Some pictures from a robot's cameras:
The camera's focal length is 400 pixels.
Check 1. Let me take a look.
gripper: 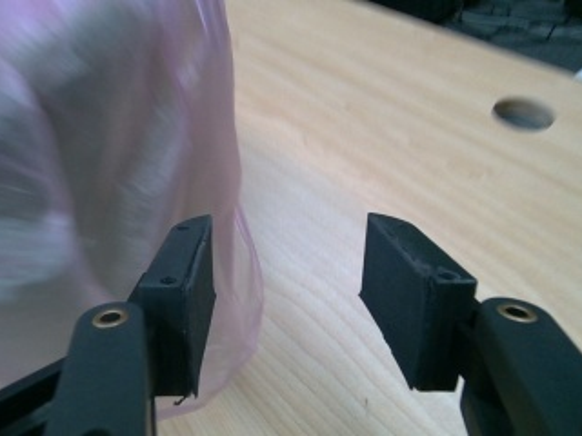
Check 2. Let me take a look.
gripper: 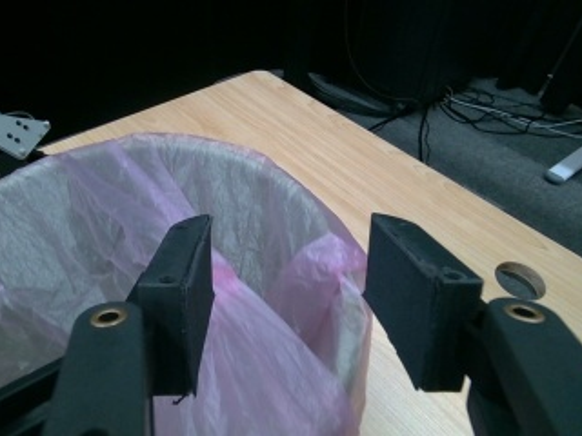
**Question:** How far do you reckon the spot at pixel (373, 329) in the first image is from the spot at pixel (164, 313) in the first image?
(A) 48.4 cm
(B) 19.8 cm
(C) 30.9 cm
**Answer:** B

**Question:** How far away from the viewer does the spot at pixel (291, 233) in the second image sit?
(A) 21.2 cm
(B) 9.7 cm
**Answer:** A

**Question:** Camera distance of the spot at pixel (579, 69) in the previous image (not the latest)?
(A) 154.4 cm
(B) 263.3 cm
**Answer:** A

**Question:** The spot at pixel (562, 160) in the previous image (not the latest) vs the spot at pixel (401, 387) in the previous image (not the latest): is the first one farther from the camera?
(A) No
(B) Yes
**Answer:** B

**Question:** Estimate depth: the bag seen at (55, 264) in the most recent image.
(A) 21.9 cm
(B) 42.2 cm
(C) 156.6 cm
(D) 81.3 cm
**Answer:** A

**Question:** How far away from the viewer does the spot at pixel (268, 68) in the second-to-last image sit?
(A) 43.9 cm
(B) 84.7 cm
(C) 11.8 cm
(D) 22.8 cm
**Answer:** A

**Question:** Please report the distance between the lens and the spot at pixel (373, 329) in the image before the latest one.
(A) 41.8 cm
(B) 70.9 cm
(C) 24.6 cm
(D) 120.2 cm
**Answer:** C

